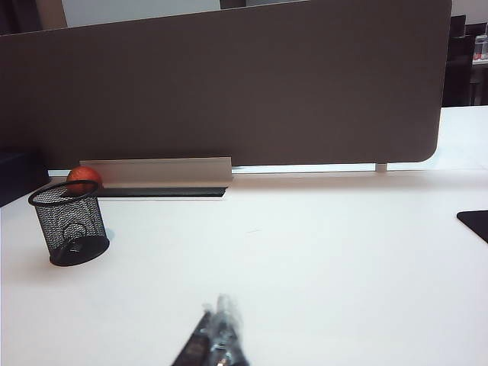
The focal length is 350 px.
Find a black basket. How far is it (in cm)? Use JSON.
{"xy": [66, 206], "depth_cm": 46.9}
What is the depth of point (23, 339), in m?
0.359
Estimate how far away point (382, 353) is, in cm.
31.0
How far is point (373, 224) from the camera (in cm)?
53.2
